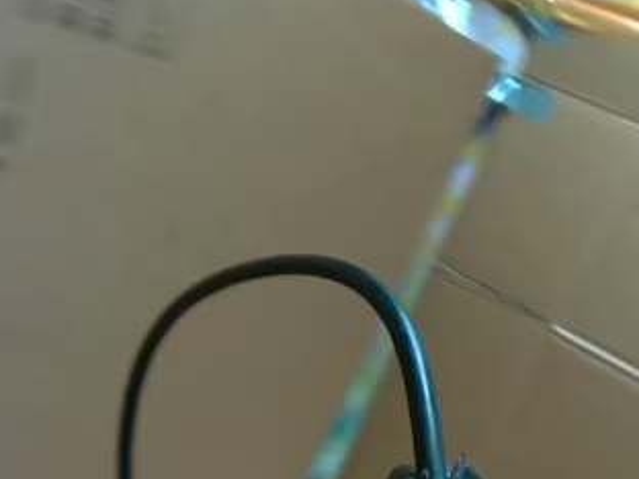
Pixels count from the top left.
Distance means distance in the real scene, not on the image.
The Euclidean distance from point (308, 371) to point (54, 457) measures 37cm.
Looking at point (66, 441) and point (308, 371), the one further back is point (308, 371).
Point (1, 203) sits 47cm from the camera.
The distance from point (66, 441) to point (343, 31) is 44cm.
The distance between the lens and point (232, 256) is 67cm.
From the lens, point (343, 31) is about 64cm away.
